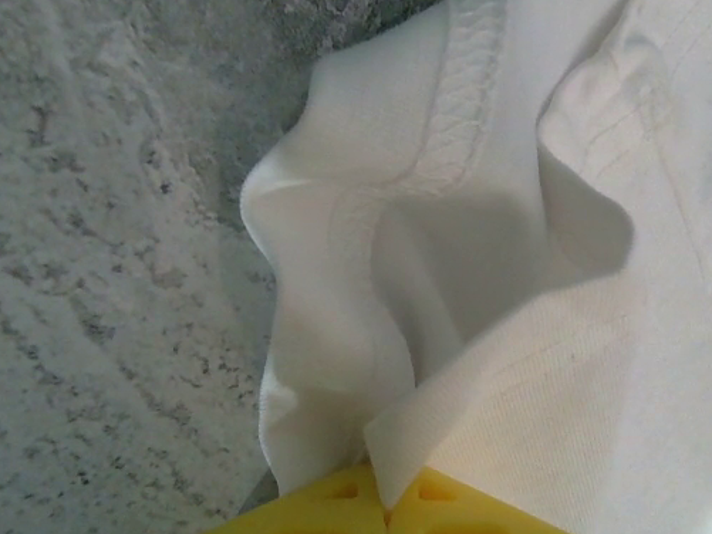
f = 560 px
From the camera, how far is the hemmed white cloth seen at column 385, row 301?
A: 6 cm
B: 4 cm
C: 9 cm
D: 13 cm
C
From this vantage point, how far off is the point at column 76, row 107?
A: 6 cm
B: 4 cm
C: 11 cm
A
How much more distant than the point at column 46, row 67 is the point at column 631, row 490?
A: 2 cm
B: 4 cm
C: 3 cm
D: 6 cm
D
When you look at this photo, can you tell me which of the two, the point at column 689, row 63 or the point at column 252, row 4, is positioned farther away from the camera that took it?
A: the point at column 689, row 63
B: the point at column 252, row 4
A
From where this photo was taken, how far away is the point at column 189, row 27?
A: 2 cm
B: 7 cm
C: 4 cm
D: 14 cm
B
